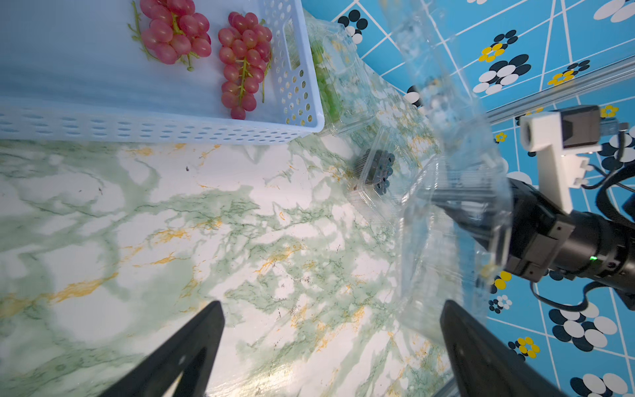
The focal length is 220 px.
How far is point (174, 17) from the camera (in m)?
0.242
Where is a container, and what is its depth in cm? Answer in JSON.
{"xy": [340, 70], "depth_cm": 48.7}
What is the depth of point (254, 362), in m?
0.256
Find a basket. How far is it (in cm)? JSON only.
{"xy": [82, 87], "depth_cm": 20.3}
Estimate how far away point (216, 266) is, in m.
0.249
